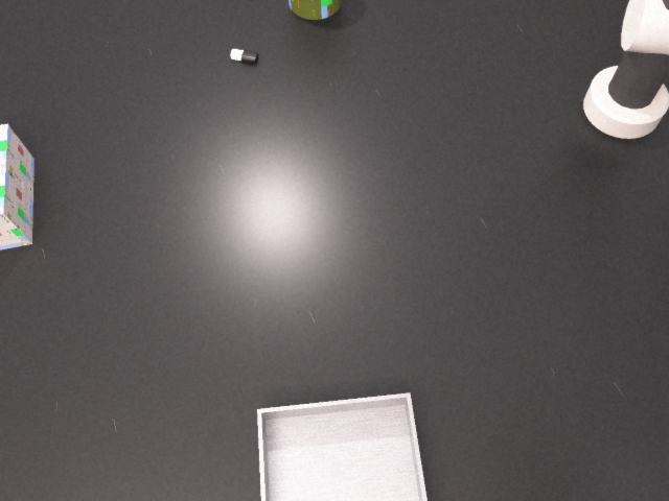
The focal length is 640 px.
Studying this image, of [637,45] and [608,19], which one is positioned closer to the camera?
[637,45]

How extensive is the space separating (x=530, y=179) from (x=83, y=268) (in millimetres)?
521

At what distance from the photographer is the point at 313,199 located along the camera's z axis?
745mm

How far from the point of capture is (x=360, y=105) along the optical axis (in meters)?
0.81

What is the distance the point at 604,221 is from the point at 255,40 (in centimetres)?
50.4

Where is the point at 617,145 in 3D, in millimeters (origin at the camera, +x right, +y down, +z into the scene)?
(339, -126, 768)

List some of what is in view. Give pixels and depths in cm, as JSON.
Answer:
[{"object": "plug", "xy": [245, 55], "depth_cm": 83.9}]

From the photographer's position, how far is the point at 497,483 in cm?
59.4

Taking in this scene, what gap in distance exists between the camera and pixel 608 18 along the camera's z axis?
867 mm

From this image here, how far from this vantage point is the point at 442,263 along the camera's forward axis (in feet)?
2.30

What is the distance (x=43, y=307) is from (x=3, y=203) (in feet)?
0.39

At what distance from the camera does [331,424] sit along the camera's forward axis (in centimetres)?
62.1

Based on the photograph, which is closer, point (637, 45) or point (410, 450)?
point (410, 450)

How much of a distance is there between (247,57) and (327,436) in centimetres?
49.8

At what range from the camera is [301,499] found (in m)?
0.59

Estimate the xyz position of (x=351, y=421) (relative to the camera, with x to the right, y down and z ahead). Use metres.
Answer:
(0.017, 0.166, 0.622)

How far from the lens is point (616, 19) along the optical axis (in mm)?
866

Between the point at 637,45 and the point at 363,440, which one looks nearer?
the point at 363,440
